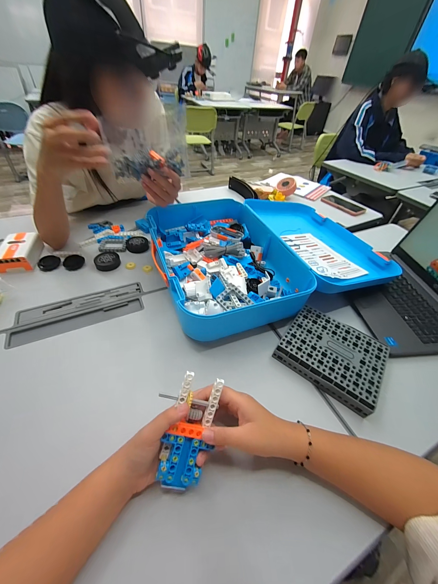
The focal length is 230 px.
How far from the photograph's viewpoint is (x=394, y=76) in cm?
120.3

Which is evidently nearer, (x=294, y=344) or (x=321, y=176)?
(x=294, y=344)

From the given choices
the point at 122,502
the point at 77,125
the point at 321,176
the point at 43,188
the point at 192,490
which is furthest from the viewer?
the point at 321,176

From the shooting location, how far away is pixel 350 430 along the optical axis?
0.352 metres

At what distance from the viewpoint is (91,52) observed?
0.424 m

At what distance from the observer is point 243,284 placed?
1.640 feet

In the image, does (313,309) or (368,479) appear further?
(313,309)

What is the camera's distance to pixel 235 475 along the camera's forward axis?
30.4cm

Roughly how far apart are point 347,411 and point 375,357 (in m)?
0.114

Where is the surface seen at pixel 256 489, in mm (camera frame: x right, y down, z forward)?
(50, 261, 300)

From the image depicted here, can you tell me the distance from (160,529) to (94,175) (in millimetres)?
748

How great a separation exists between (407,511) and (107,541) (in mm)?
332

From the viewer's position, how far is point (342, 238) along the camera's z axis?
666mm

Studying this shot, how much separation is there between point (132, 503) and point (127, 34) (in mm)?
727

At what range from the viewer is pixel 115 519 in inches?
9.97

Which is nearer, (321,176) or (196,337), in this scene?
(196,337)

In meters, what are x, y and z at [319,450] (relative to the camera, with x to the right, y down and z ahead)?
(0.122, 0.192, 0.274)

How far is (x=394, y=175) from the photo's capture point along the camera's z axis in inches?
46.82

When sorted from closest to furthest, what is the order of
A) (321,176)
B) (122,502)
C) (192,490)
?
(122,502), (192,490), (321,176)

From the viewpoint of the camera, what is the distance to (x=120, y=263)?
0.573 metres

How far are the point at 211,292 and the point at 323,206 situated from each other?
0.696m

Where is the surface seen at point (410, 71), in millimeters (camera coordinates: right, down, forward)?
(976, -1123, 1155)

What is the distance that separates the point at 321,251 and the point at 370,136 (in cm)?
127.5
